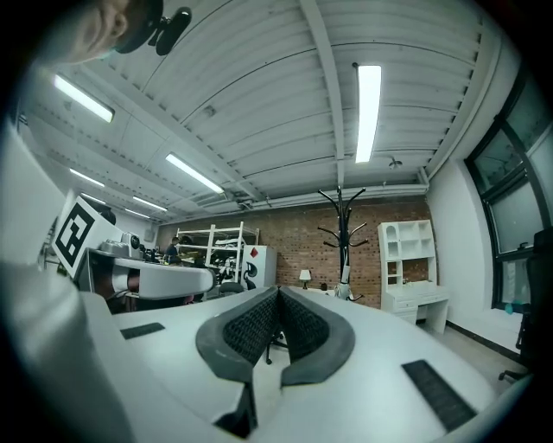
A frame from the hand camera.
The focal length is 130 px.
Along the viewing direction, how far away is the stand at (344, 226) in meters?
approximately 0.73 m
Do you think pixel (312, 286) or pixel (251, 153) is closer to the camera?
pixel (251, 153)
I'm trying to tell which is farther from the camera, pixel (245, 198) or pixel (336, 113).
pixel (245, 198)
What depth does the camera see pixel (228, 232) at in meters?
approximately 3.00 m
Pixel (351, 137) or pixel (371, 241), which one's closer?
pixel (351, 137)
